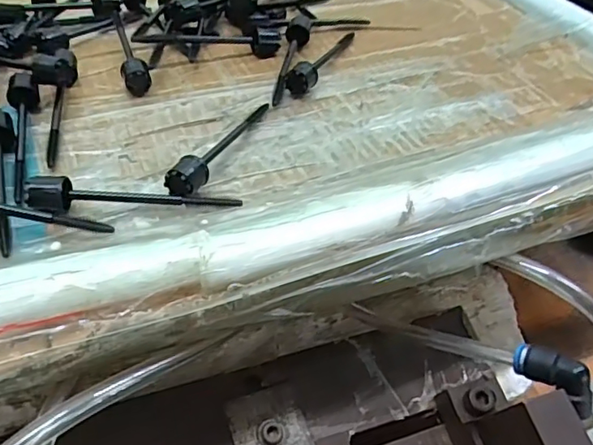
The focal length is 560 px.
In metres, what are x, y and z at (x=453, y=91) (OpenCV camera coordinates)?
(0.092, -0.076, 0.330)

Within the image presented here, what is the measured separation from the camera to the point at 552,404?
221 millimetres

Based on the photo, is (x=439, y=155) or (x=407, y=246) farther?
(x=439, y=155)

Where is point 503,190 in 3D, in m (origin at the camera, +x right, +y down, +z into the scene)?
(0.092, -0.014, 0.253)

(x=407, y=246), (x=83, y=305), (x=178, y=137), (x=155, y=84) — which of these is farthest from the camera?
(x=155, y=84)

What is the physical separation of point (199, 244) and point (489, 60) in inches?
9.79

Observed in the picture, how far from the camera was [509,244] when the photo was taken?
25.6 centimetres

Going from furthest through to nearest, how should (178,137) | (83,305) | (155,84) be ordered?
(155,84)
(178,137)
(83,305)

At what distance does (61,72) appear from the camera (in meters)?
0.280

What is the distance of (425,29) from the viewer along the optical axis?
39.1cm

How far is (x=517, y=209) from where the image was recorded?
0.832ft

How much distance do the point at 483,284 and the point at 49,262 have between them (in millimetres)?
250

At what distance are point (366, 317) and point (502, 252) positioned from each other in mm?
78

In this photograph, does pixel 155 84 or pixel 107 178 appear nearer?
pixel 107 178

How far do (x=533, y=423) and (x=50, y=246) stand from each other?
0.653 ft

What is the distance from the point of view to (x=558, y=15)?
0.398 metres

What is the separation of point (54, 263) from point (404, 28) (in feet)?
0.961

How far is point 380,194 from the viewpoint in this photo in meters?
0.236

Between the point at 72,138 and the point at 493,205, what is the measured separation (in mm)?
203

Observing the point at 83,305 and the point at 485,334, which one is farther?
the point at 485,334

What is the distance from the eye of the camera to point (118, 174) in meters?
0.258

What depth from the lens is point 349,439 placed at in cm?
26.9

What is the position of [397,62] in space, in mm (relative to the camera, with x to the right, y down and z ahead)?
(63, -100, 353)
